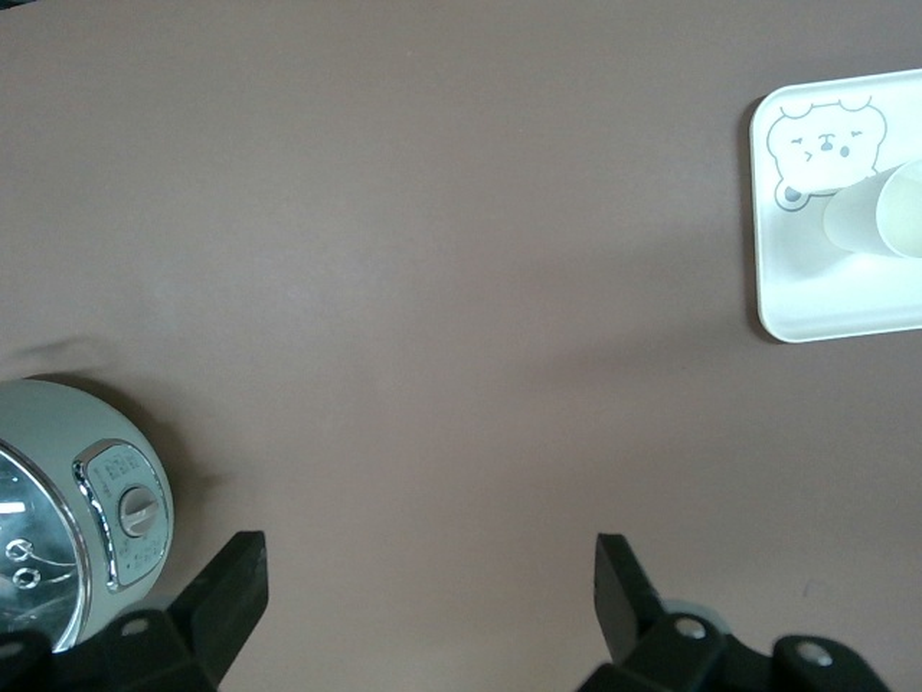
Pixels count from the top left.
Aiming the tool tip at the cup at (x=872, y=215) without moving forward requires 316 millimetres to the right and 142 millimetres up.
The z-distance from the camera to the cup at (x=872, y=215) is 416 millimetres.
